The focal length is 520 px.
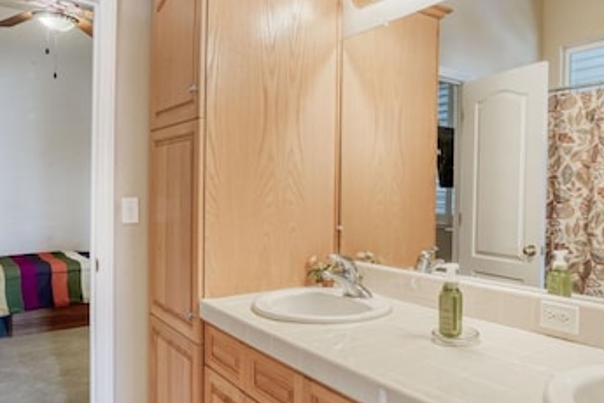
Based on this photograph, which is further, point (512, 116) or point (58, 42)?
point (58, 42)

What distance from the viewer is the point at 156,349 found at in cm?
241

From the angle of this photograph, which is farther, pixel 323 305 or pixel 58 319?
pixel 58 319

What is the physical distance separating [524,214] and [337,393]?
0.76m

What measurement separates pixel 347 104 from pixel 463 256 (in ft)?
2.83

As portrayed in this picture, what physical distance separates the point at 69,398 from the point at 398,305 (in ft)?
8.33

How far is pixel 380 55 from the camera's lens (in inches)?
80.9

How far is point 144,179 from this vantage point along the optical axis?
2479 millimetres

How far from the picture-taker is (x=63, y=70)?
614 centimetres

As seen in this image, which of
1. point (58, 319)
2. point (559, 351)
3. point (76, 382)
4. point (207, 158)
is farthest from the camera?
point (58, 319)

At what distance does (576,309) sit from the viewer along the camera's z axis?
1253 mm

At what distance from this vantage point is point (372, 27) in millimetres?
2083

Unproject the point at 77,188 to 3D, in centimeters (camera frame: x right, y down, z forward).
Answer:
(-233, -15, 615)

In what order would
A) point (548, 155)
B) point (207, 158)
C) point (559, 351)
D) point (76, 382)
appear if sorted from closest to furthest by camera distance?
point (559, 351) → point (548, 155) → point (207, 158) → point (76, 382)

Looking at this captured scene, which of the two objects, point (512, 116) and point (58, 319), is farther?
point (58, 319)

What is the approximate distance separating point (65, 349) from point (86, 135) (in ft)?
8.32

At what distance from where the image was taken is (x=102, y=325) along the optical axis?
241 centimetres

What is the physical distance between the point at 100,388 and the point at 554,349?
6.38 feet

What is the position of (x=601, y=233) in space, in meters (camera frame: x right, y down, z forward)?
(0.80, 0.09, 1.26)

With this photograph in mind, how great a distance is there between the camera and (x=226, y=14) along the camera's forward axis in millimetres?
1942

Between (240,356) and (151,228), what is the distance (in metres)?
0.97

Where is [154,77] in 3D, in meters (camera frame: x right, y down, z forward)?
(-0.61, -0.54, 2.41)

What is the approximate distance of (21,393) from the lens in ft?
12.0
